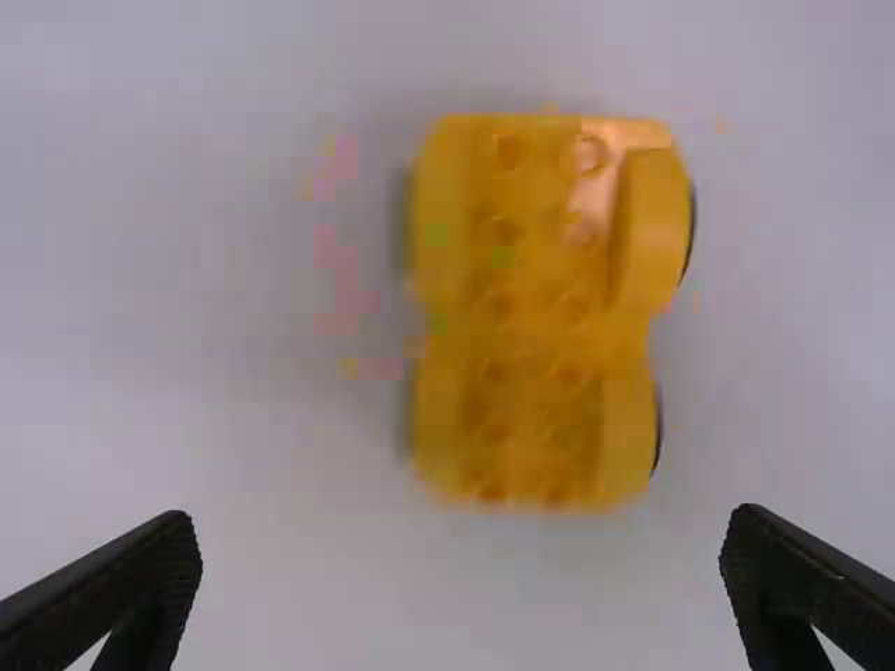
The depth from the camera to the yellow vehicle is 11.7cm.
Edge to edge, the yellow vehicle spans 5.0cm.
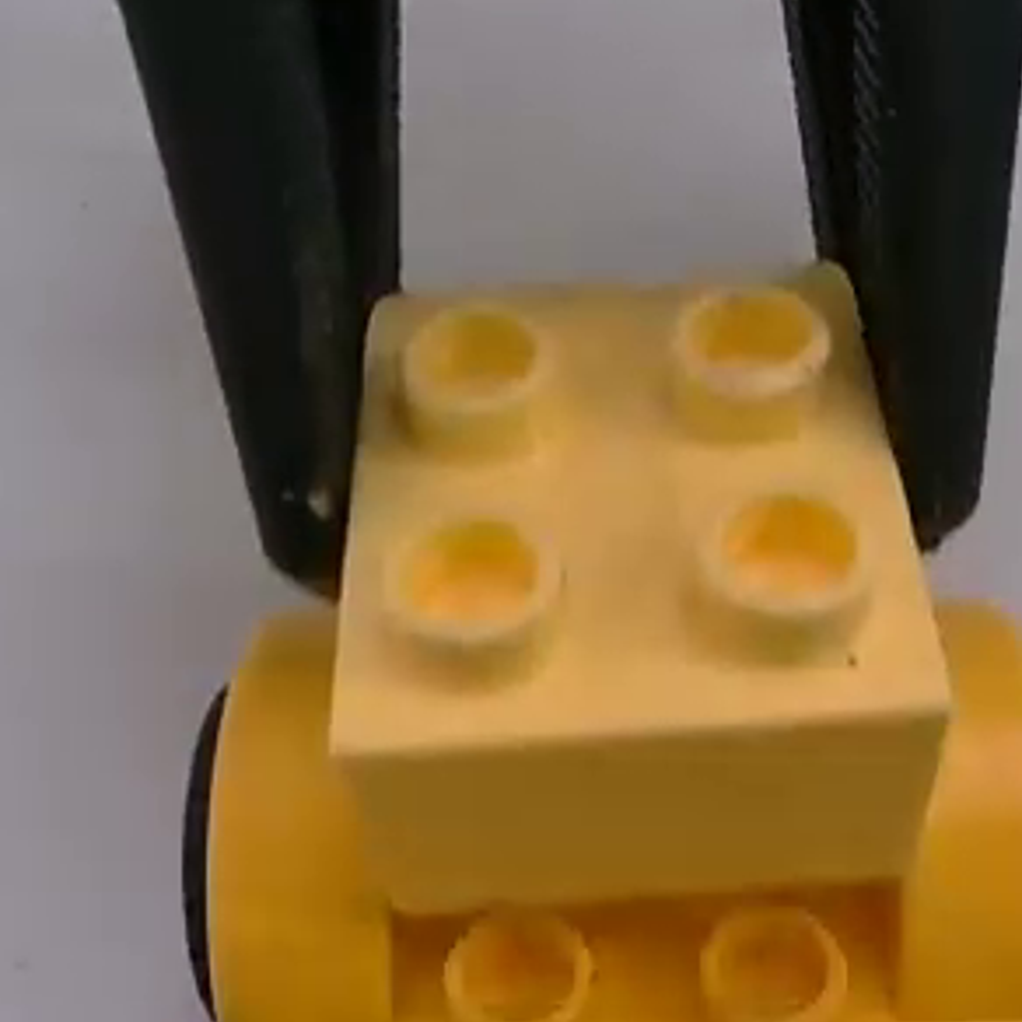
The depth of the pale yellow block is 8.0cm.
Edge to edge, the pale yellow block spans 3.2cm.
